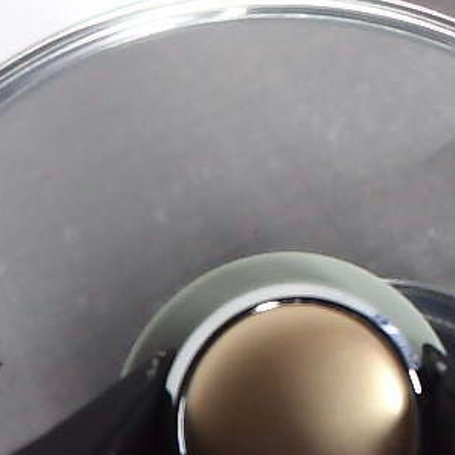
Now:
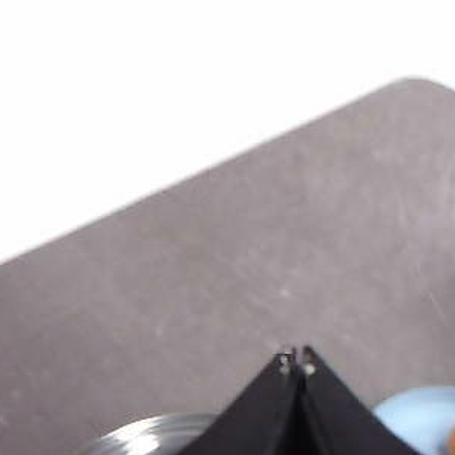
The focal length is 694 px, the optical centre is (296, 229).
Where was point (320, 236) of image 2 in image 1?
out of view
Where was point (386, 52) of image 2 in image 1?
out of view
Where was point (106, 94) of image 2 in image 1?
out of view
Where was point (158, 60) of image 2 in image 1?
out of view
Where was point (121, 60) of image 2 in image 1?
out of view
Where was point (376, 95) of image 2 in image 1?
out of view
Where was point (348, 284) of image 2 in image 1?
out of view
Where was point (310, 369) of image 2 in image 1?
on the gripper
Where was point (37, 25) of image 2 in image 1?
out of view
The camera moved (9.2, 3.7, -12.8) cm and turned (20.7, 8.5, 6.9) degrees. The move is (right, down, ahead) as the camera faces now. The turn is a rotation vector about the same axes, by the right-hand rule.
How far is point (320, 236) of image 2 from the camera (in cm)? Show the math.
In image 1: out of view, so can't triangulate
Depth by eye ≈ 89.0 cm
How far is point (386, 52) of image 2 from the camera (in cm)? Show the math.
In image 1: out of view, so can't triangulate
Depth by eye ≈ 114.9 cm
